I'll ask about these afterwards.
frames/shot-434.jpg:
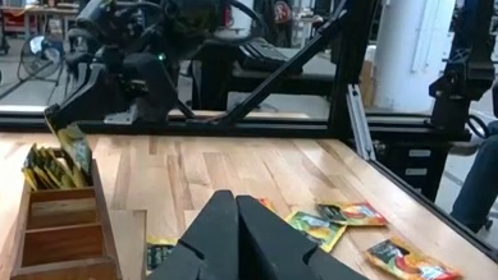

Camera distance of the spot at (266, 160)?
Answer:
62.8 cm
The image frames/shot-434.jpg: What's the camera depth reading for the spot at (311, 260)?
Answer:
7.1 cm
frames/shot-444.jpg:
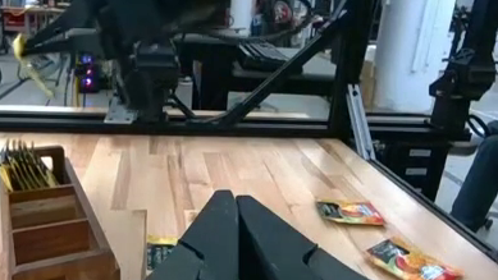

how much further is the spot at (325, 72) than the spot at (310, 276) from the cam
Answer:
74.5 cm
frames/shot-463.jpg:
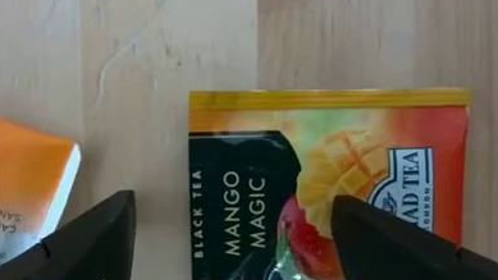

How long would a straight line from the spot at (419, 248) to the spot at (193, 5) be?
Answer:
7.8 cm
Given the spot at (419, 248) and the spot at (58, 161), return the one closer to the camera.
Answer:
The spot at (419, 248)
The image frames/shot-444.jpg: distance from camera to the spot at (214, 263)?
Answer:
6.8 cm
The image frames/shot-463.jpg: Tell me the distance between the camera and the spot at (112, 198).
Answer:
9.6 cm
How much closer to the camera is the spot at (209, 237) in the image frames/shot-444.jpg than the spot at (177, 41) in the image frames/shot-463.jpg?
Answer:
3.1 cm
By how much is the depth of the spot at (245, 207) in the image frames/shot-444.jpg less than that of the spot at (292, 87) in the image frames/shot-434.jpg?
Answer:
68.7 cm
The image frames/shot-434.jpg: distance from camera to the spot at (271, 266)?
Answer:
7.1 cm
